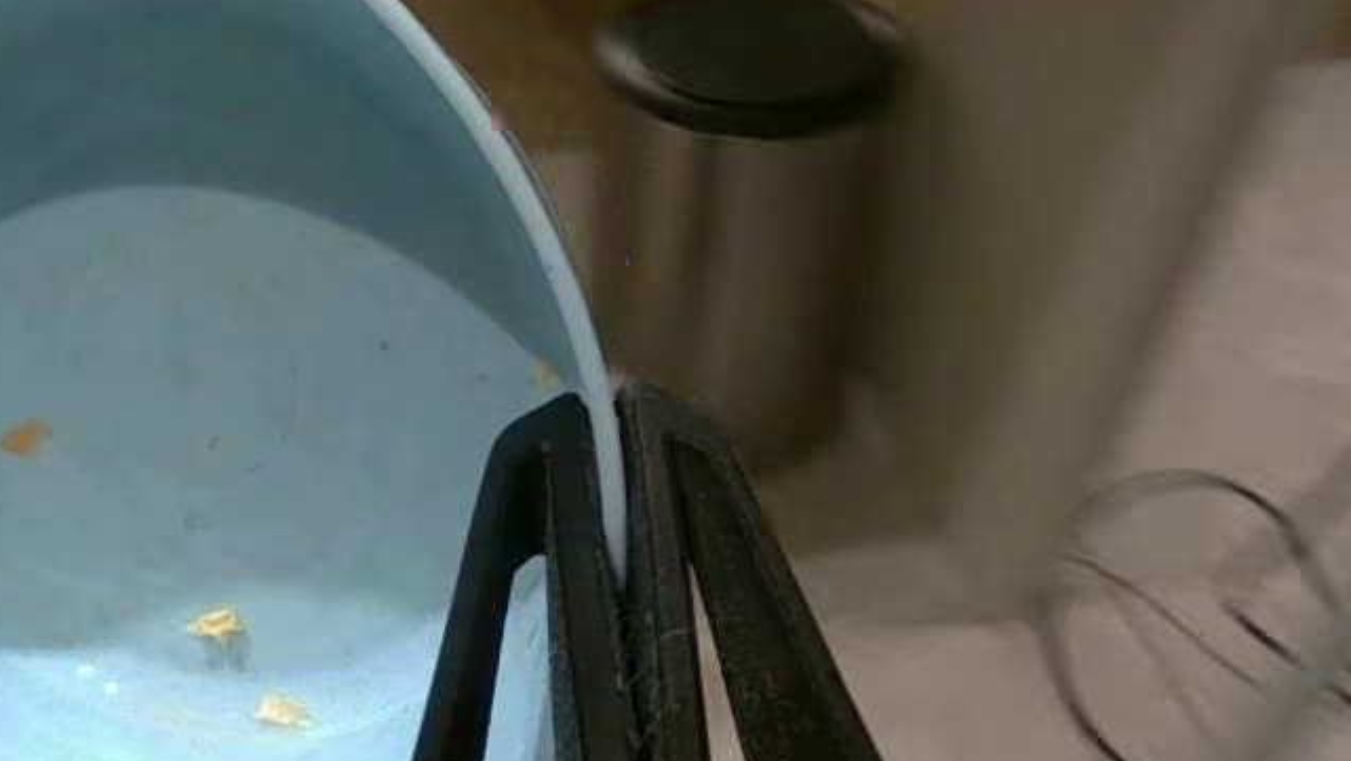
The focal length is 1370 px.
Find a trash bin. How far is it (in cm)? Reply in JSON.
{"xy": [749, 55], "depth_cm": 87.9}
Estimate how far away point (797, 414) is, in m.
1.006
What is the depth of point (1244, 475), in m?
1.044
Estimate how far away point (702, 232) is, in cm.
88.8
